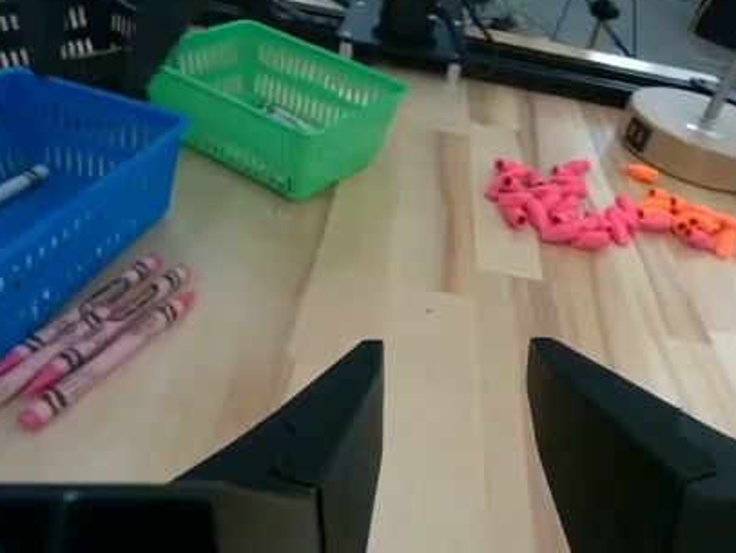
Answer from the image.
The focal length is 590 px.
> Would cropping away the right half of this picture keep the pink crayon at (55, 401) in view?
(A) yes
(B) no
(A)
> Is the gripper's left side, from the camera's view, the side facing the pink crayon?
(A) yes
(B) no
(A)
